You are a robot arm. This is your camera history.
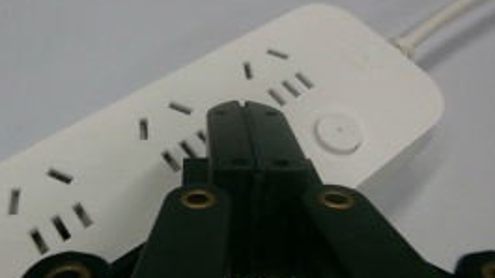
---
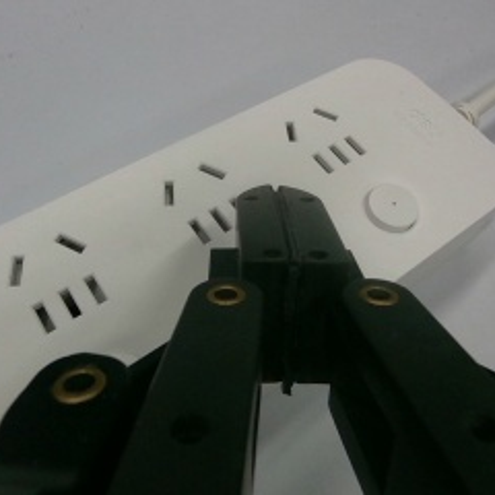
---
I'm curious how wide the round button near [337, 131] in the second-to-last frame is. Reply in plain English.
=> It measures about 15 mm.
